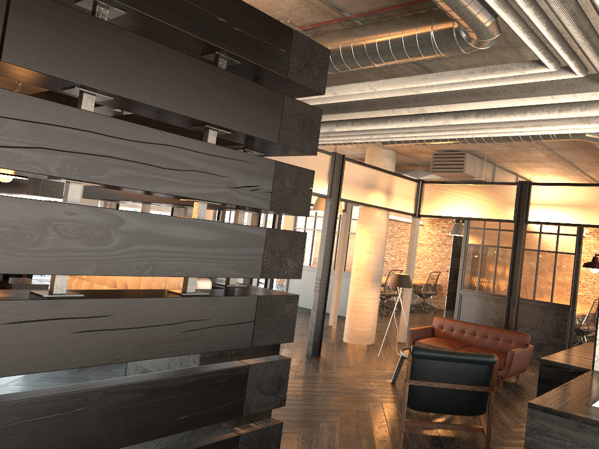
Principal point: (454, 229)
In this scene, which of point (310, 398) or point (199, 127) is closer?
point (199, 127)

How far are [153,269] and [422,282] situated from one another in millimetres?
10747

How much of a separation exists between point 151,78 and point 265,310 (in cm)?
132

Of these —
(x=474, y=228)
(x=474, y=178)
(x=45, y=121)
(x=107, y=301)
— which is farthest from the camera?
(x=474, y=228)

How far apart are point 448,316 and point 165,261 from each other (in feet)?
33.1

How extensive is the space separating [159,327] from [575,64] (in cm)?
259

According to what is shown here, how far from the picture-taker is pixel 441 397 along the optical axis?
12.9 ft

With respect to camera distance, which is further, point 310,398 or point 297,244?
point 310,398

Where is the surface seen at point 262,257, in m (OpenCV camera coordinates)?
(-1.08, 0.16, 2.74)

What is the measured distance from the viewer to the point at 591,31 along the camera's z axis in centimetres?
246

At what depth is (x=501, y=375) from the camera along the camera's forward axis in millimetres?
5873

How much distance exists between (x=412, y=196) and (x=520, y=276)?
231 centimetres

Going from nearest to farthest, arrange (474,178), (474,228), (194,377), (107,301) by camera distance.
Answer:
(107,301) → (194,377) → (474,178) → (474,228)

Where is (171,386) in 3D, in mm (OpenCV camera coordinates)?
(-1366, 762, 2356)

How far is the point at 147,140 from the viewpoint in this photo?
2194 millimetres

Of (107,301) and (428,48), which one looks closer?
(107,301)

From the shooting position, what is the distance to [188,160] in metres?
2.35

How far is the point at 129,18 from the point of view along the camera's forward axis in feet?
7.25

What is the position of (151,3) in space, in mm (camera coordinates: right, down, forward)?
(-1350, -1009, 2170)

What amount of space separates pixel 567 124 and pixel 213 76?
275 cm

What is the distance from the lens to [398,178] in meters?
7.79

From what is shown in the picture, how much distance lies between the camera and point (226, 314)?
8.47 ft

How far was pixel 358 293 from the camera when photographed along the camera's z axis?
7604mm
